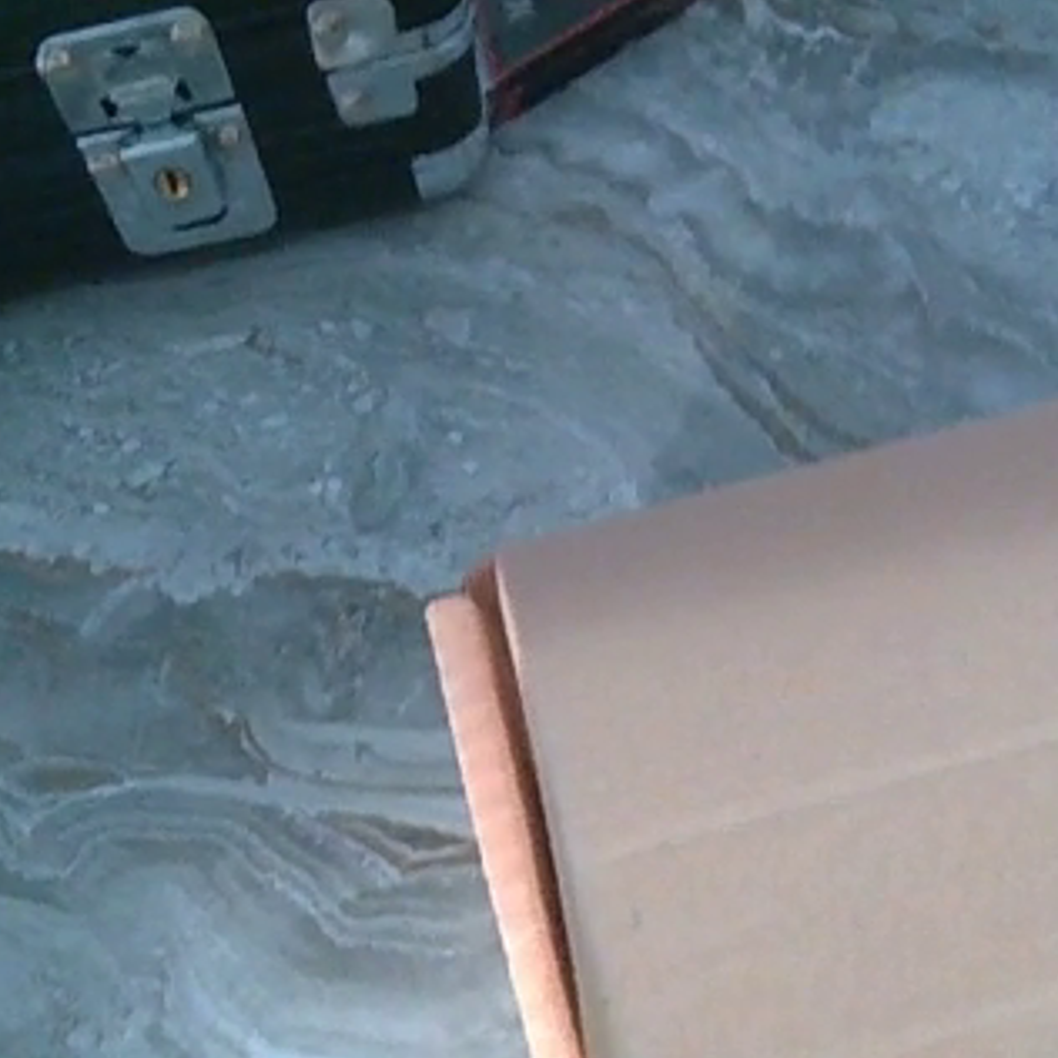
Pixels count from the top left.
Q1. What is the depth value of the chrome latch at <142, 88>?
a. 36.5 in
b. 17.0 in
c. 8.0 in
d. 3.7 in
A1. c

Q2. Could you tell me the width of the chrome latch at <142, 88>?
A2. 1.1 in.

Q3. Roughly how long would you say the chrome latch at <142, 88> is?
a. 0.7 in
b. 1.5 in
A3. b

